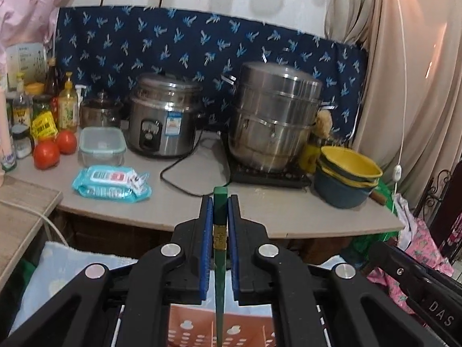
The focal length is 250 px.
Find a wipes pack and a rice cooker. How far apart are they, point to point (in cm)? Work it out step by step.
Wipes pack: pixel (99, 181), depth ≈ 55.0 cm
Rice cooker: pixel (166, 105), depth ≈ 75.2 cm
Gap across the image ≈ 24.4 cm
Depth gap = 75.2 − 55.0 = 20.2 cm
Straight-line distance = √(gap across the image² + depth gap²) = √(24.4² + 20.2²) = 31.7 cm
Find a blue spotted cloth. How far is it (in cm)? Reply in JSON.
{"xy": [106, 45], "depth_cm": 93.0}
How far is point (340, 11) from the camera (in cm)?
99.2
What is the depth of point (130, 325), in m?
0.043
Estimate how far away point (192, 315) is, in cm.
23.0
